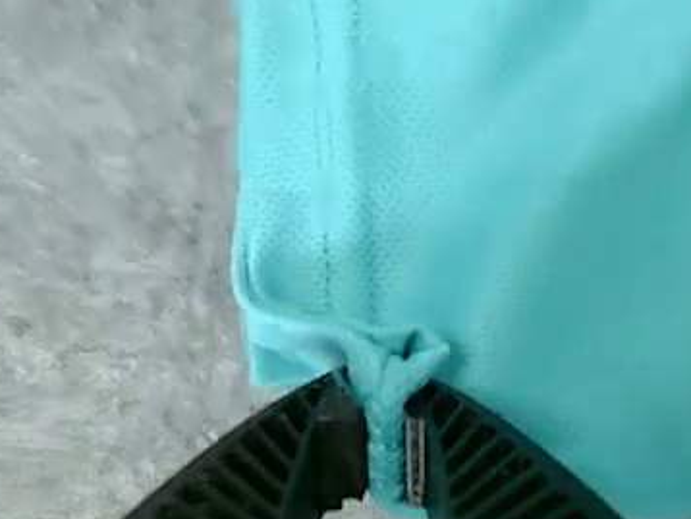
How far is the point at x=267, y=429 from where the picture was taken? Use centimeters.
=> It's roughly 11.6 centimetres from the lens.
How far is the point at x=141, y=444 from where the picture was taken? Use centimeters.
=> It's roughly 17.8 centimetres from the lens.
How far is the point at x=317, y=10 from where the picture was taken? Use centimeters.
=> It's roughly 13.9 centimetres from the lens.
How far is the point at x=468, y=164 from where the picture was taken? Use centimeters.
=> It's roughly 14.2 centimetres from the lens.
